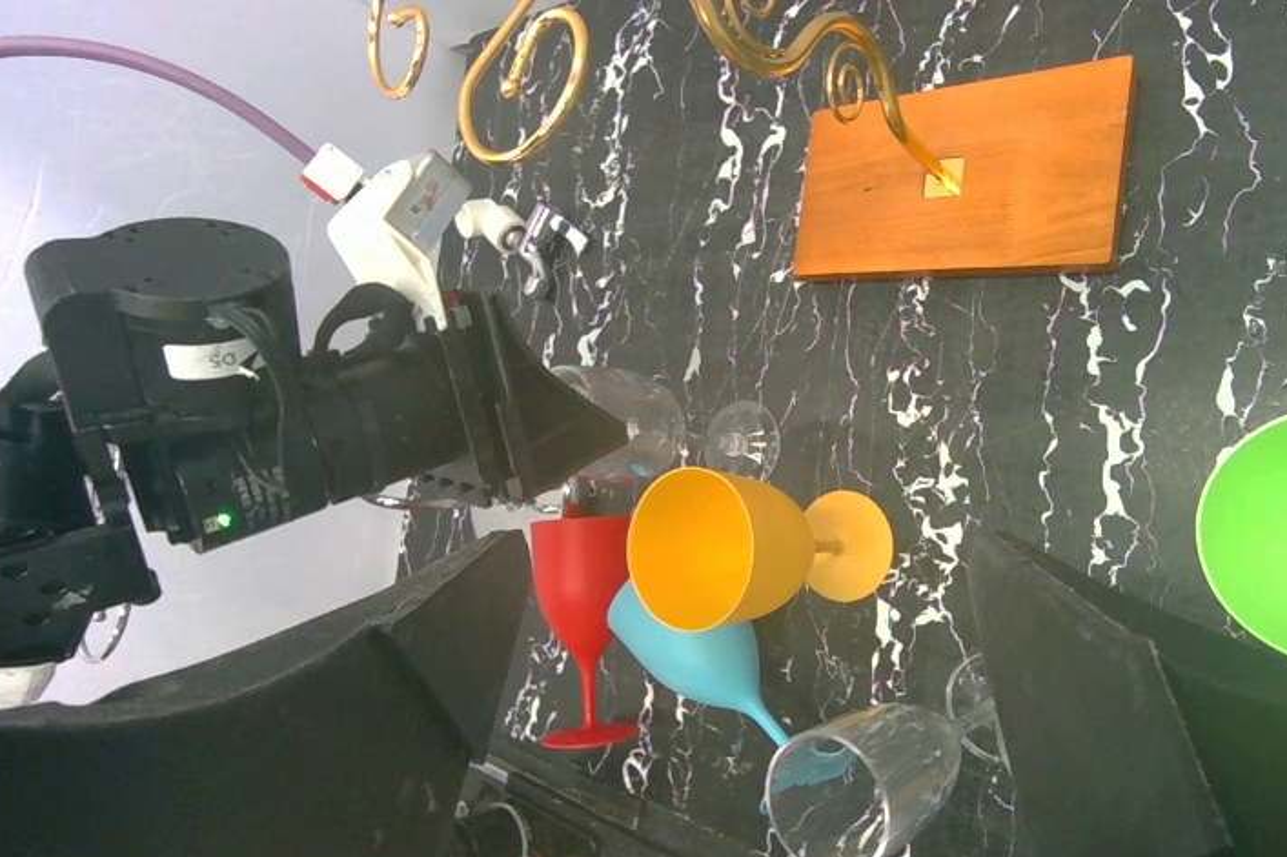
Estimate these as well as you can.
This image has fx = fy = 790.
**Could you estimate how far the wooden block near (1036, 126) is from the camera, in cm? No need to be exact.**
It's roughly 47 centimeters from the lens.

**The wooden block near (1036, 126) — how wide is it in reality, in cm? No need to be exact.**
Somewhere near 12 centimeters.

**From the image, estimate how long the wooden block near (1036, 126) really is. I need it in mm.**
209 millimeters.

